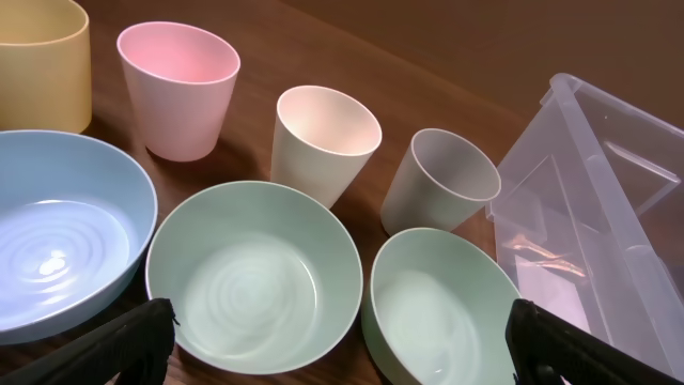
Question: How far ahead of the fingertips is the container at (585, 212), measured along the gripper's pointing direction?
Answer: 13.5 centimeters.

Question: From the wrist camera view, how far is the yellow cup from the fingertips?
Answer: 24.4 centimeters.

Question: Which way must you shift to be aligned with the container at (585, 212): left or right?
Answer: Right.

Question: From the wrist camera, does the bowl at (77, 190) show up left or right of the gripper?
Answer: Left.

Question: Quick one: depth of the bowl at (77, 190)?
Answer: 22.2 centimeters.

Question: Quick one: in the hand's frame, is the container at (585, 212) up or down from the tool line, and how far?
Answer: Down 4.3 centimeters.

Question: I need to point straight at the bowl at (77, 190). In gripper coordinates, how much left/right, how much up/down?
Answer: Left 17.2 centimeters / down 2.4 centimeters.

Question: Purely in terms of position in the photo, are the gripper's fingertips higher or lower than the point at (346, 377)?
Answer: Higher.

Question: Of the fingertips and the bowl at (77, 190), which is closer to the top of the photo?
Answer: The bowl at (77, 190).

